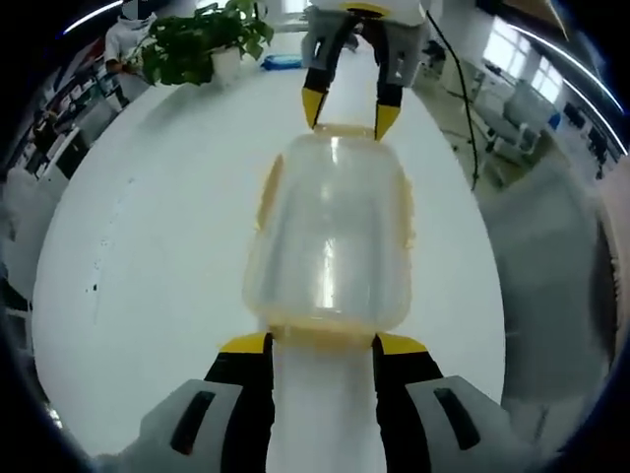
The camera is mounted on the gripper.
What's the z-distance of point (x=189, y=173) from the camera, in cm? 26.3 centimeters
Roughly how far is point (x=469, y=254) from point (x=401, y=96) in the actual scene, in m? 0.202 meters
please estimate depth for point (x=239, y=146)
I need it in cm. 29.0 centimeters
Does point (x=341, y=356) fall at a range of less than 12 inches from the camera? yes
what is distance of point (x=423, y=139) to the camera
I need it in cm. 32.0 centimeters
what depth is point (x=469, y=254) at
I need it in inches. 8.6 inches
